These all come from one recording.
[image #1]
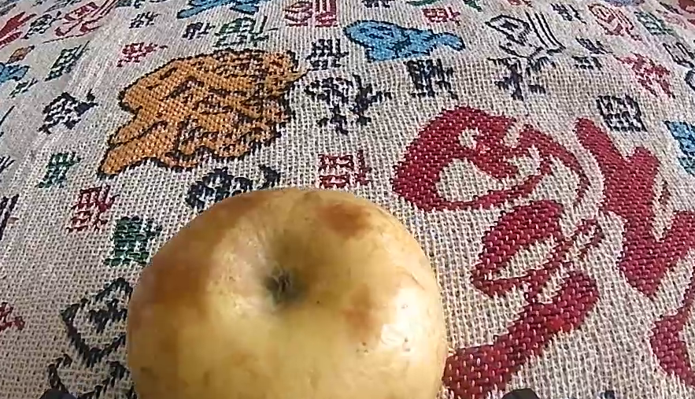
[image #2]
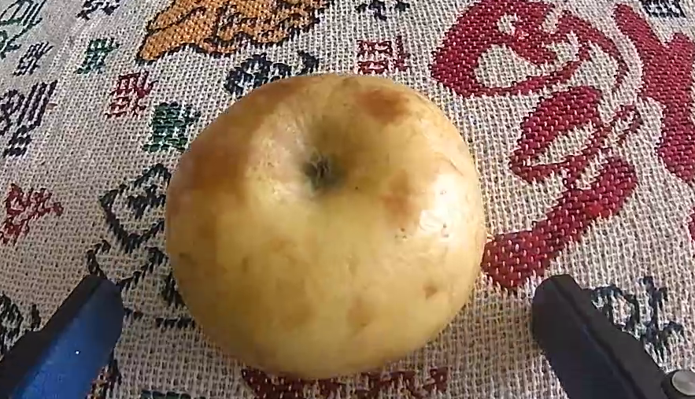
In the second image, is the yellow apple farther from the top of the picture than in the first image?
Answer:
no
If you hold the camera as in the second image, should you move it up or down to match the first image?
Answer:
up
